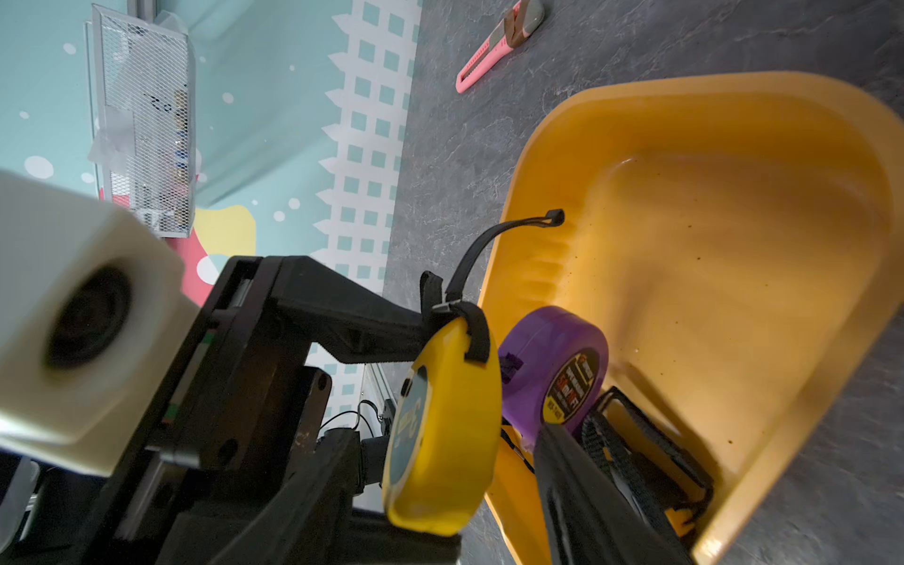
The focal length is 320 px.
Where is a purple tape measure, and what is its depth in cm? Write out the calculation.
Location: (553, 351)
Edges: (515, 429), (579, 318)
Apparent size = sqrt((579 - 515)**2 + (429 - 318)**2) = 128 px
True size ~ 6.3 cm
Depth = focal length * true size / apparent size = 320 * 6.3 / 128 = 15.8 cm
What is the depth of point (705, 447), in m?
0.164
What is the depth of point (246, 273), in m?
0.143
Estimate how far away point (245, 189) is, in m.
0.625
